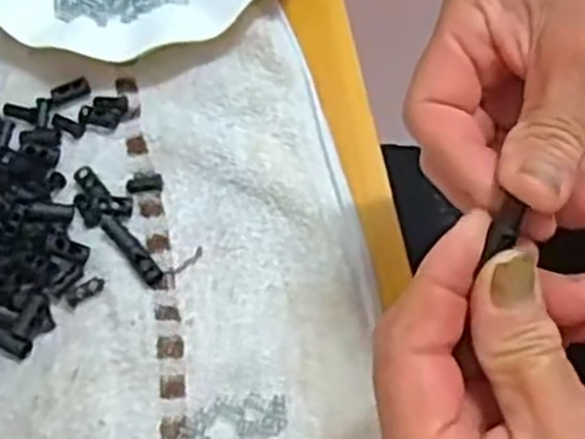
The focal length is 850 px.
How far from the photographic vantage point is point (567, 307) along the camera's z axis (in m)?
0.249

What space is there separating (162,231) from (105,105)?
7.1 cm

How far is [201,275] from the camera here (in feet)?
1.280

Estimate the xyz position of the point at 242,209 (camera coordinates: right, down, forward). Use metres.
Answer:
(-0.023, -0.005, 0.399)

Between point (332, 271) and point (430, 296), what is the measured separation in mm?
141

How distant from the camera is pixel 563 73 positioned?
0.251 metres

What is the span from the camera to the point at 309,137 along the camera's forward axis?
0.409 m

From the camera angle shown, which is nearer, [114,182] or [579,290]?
[579,290]

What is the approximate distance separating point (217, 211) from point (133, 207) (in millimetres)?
39

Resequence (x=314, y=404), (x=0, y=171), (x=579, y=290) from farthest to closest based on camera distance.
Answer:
1. (x=0, y=171)
2. (x=314, y=404)
3. (x=579, y=290)

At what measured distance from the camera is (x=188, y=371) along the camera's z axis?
1.215ft

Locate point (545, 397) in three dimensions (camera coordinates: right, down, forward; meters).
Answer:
(0.069, 0.048, 0.230)

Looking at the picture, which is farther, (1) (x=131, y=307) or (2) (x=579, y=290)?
(1) (x=131, y=307)

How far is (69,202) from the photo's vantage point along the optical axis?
407mm

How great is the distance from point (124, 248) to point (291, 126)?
9.7cm

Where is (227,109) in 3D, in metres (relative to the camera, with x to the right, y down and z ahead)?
(-0.032, -0.054, 0.416)

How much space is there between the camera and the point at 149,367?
373 millimetres

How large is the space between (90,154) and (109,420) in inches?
4.93

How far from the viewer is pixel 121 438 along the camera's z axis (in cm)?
36.9

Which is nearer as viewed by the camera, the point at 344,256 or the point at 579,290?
the point at 579,290

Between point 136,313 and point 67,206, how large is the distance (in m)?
0.062

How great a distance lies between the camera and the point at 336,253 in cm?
38.4

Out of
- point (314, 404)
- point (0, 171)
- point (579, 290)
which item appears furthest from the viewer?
point (0, 171)
